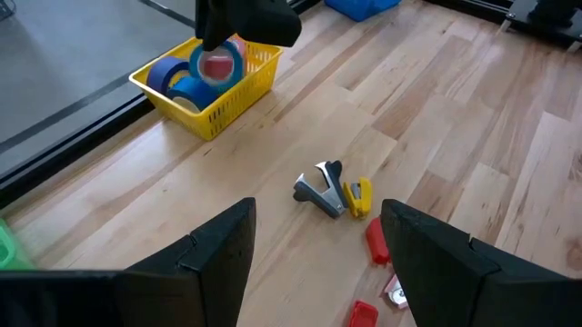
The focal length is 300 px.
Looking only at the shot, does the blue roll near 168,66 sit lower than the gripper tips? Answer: no
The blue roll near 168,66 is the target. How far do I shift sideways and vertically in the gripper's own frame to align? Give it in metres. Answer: 0.153 metres to the left; 0.048 metres up
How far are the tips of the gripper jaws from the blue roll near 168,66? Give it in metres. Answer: ~0.302 metres
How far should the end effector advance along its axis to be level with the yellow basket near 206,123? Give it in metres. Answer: ~0.218 metres
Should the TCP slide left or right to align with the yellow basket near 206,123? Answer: left
